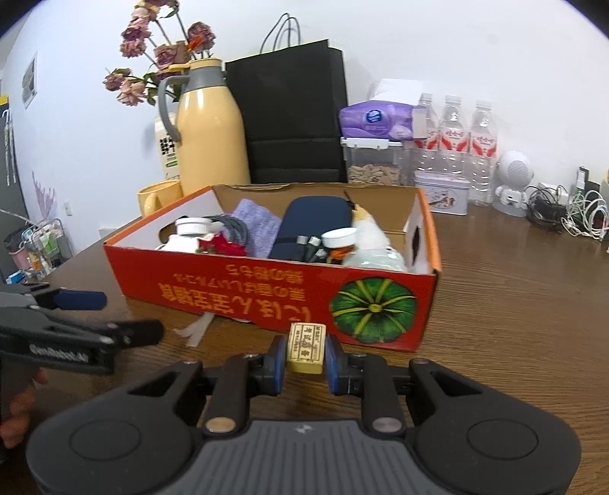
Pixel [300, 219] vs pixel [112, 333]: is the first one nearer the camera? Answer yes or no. No.
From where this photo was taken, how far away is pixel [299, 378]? About 189 mm.
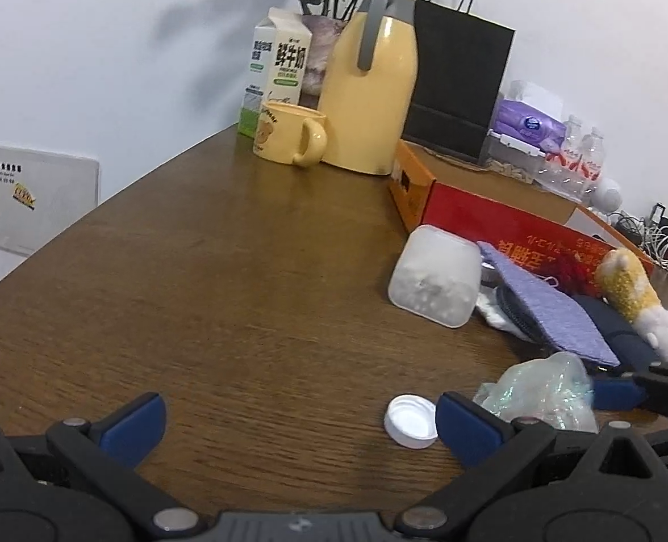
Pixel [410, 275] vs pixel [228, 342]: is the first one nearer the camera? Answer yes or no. No.
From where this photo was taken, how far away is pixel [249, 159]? About 567 mm.
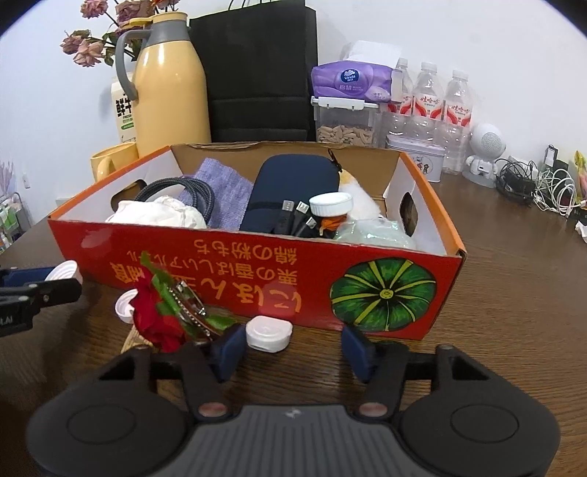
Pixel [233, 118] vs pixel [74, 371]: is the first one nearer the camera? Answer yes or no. No.
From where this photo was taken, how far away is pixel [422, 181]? About 210 mm.
